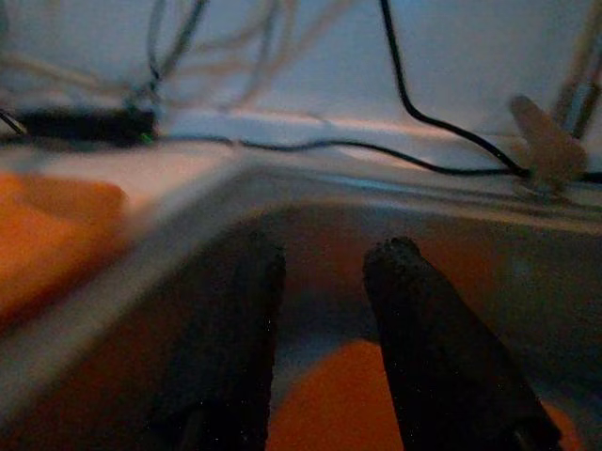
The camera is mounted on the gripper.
1. What's the distance between the surface at [160, 151] and the surface at [233, 71]? Use a full sentence.
The direct distance between the surface at [160, 151] and the surface at [233, 71] works out to 112 millimetres.
2. What's the distance from my viewpoint to the surface at [325, 359]? Use a full sentence.
In this image, the depth of the surface at [325, 359] is roughly 292 millimetres.
3. the depth at the surface at [233, 71]? Use a full sentence.
The depth at the surface at [233, 71] is 386 millimetres.
4. Given the surface at [413, 211] and the surface at [160, 151], return the one farther from the camera. Use a full sentence.
Seen from the camera, of the surface at [413, 211] and the surface at [160, 151] the further one is the surface at [160, 151].
5. Out of the surface at [135, 138] and the surface at [548, 172], which one is the farther away? Use a full sentence.
Comparing the surface at [548, 172] and the surface at [135, 138], the more distant object is the surface at [135, 138].
6. The surface at [281, 128] — depth? Use a full sentence.
Looking through the camera, the surface at [281, 128] is about 389 millimetres away.
